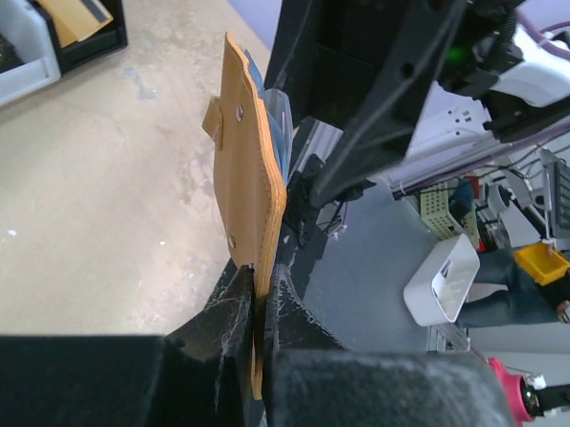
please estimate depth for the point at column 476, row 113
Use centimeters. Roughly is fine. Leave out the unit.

53

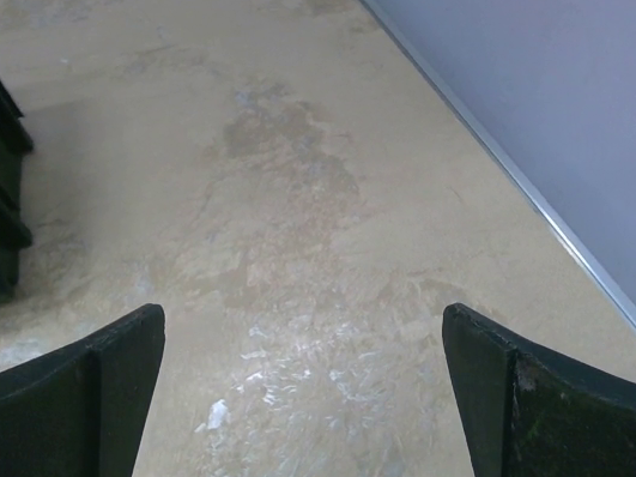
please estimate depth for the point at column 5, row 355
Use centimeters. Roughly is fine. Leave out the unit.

27

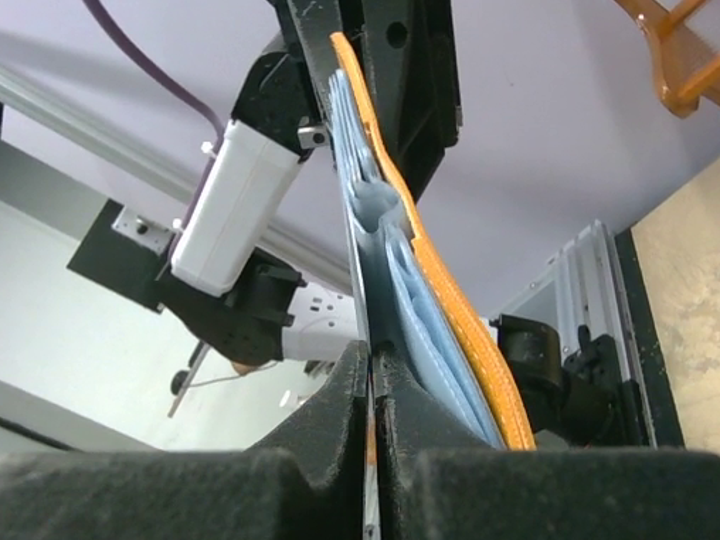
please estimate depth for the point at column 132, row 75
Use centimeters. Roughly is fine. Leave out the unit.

73

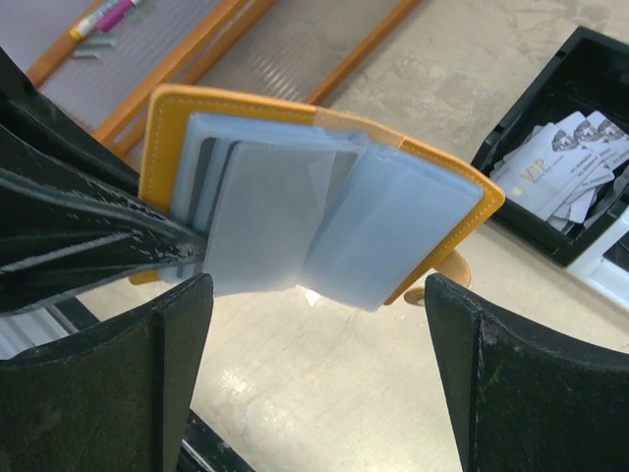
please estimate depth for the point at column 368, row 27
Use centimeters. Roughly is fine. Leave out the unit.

49

